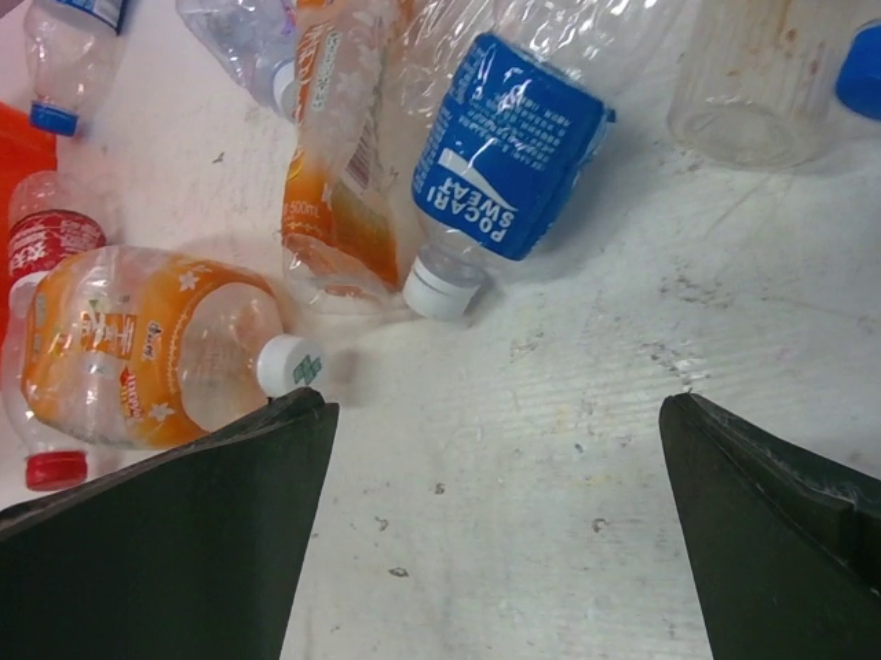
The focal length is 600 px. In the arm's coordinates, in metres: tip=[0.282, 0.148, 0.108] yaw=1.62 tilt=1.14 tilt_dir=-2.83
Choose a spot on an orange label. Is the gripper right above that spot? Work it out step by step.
Orange label: at (105, 340)
Where the gripper would land: (626, 421)
Error right in the picture ~ -0.255 m
Error up in the picture ~ 0.043 m
Picture right, in the arm's axes = (cos(yaw), sin(yaw)) = (cos(1.62), sin(1.62)) = (-0.049, 0.999)
Picture up, in the arm's axes = (-sin(yaw), cos(yaw)) = (-0.999, -0.049)
Move = error right * picture right + error up * picture up = -0.255 * (-0.049, 0.999) + 0.043 * (-0.999, -0.049) = (-0.030, -0.257) m
Goal = tip + move = (0.282, 0.148) + (-0.030, -0.257) = (0.252, -0.109) m
Length of the move = sqrt((-0.030)**2 + (-0.257)**2) = 0.259 m
Lined up (within 0.02 m)? 0.259 >= 0.02, so no
